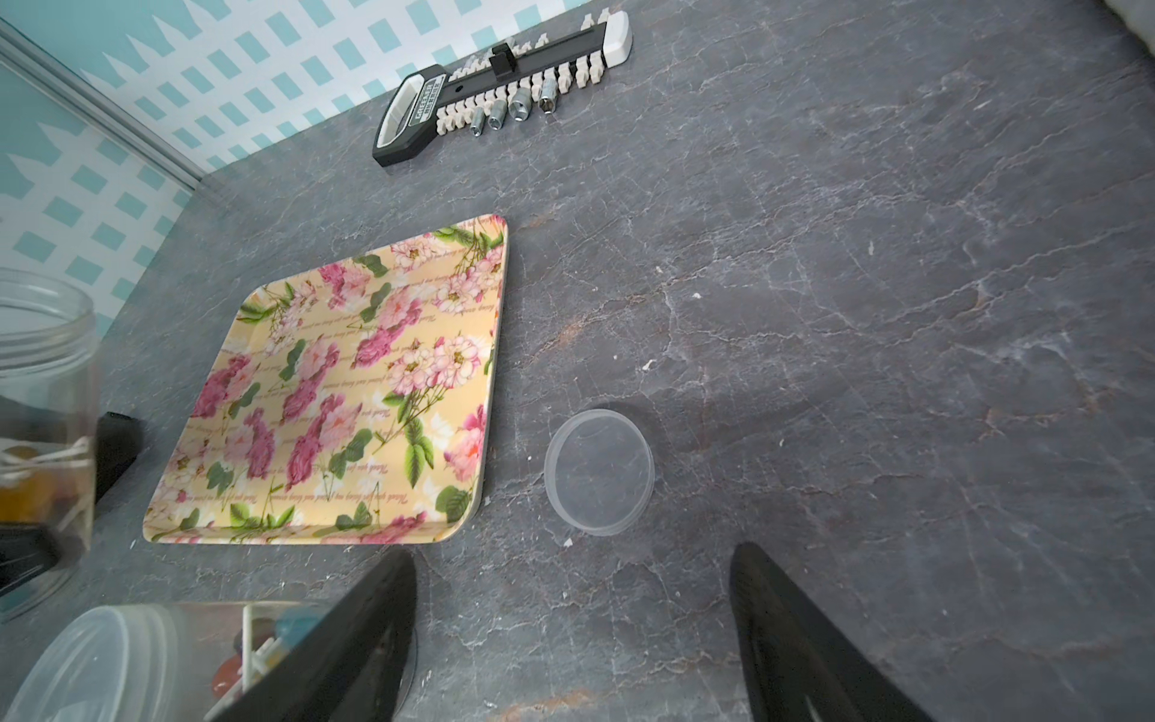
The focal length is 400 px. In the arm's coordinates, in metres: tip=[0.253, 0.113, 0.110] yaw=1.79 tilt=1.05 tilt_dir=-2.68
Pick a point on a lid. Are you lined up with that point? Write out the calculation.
Lid: at (599, 459)
Spot straight below the gripper: (660, 594)
Gap right in the picture: about -0.024 m
Gap up in the picture: about 0.055 m
Picture right, in the arm's axes = (cos(yaw), sin(yaw)) = (cos(1.79), sin(1.79)) = (-0.217, 0.976)
Picture up, in the arm's axes = (-sin(yaw), cos(yaw)) = (-0.976, -0.217)
Move = gap right * picture right + gap up * picture up = -0.024 * (-0.217, 0.976) + 0.055 * (-0.976, -0.217) = (-0.048, -0.035) m
Target = tip + move = (0.253, 0.113) + (-0.048, -0.035) = (0.205, 0.078) m
Length of the move = sqrt((-0.048)^2 + (-0.035)^2) = 0.059 m
Lined up (within 0.02 m)? 0.059 >= 0.02, so no
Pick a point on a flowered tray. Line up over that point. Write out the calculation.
Flowered tray: at (331, 447)
Spot straight below the gripper: (660, 594)
Gap right in the picture: about -0.216 m
Gap up in the picture: about 0.084 m
Picture right, in the arm's axes = (cos(yaw), sin(yaw)) = (cos(1.79), sin(1.79)) = (-0.217, 0.976)
Picture up, in the arm's axes = (-sin(yaw), cos(yaw)) = (-0.976, -0.217)
Move = gap right * picture right + gap up * picture up = -0.216 * (-0.217, 0.976) + 0.084 * (-0.976, -0.217) = (-0.035, -0.229) m
Target = tip + move = (0.253, 0.113) + (-0.035, -0.229) = (0.218, -0.116) m
Length of the move = sqrt((-0.035)^2 + (-0.229)^2) = 0.232 m
Lined up already (within 0.02 m)? 0.232 >= 0.02, so no
